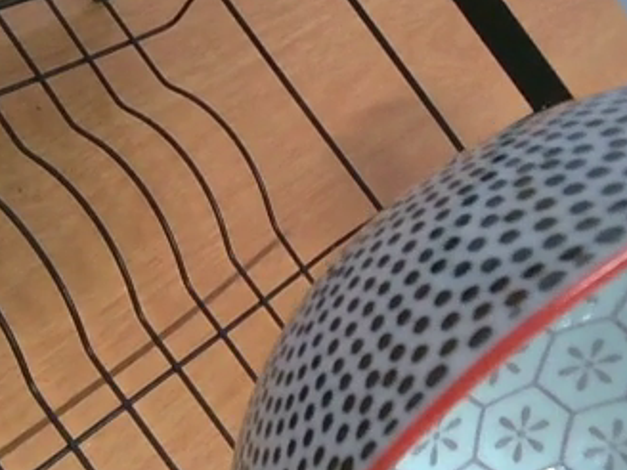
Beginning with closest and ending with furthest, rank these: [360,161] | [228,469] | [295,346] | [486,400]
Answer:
[295,346]
[486,400]
[228,469]
[360,161]

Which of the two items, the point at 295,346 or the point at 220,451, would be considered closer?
the point at 295,346

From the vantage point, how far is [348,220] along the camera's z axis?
0.41 meters

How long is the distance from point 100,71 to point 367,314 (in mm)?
314

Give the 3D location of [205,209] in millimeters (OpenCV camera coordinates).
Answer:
(-52, -12, 358)

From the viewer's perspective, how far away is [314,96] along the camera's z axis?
1.419 ft

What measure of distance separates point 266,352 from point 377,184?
0.13m

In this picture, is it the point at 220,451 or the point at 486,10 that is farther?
the point at 220,451

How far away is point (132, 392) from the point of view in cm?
30.1

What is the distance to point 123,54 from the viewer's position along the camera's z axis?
368 mm

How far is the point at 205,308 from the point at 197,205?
0.05 m

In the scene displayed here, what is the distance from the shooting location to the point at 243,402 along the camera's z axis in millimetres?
328

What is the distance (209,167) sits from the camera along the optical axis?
370 mm

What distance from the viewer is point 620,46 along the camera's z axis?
679mm

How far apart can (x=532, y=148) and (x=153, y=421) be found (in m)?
0.25

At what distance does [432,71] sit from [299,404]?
1.500 feet

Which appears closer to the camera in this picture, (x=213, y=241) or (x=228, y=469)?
(x=228, y=469)

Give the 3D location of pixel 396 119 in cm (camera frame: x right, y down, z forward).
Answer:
(4.9, -7.0, 46.6)

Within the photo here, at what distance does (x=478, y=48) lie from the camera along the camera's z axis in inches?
21.56

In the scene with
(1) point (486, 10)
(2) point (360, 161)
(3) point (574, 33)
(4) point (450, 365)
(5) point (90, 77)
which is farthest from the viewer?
(3) point (574, 33)

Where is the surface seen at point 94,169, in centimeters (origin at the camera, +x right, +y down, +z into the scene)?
(-9.9, -3.0, 33.3)

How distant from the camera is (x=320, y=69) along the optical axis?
0.45 meters

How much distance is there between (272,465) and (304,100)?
368 millimetres
